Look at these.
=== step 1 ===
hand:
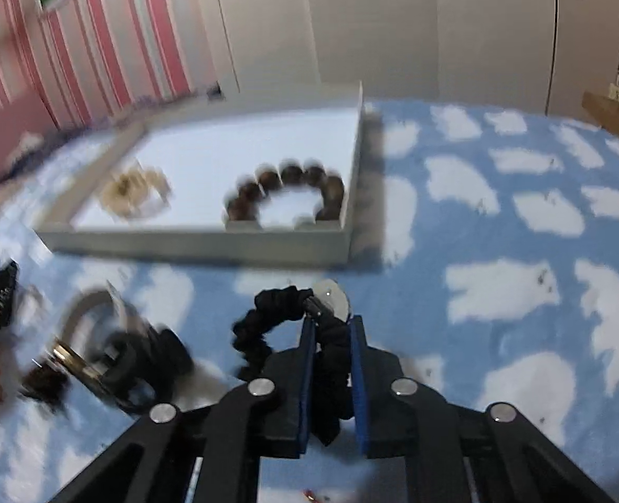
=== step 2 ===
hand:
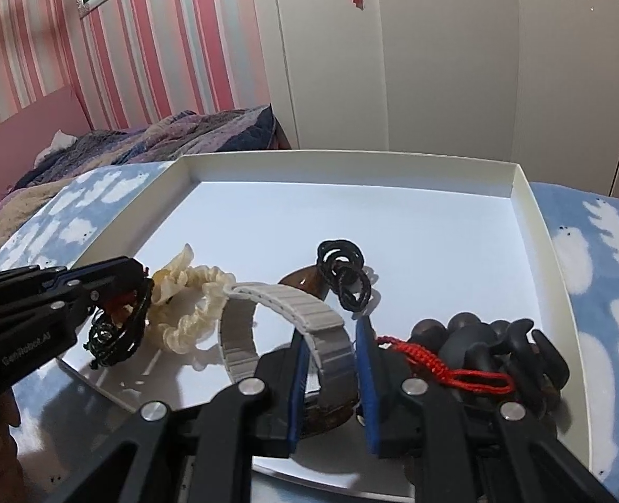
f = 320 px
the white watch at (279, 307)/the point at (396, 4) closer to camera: the white watch at (279, 307)
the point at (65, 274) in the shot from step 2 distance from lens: 14.2cm
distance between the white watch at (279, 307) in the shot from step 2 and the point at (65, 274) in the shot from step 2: 12.8cm
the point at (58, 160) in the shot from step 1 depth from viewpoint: 48.1cm
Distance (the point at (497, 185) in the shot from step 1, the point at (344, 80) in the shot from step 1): 92.2cm
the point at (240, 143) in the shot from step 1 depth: 34.1cm
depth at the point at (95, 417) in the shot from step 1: 14.5cm
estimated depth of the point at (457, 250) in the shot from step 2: 20.5cm
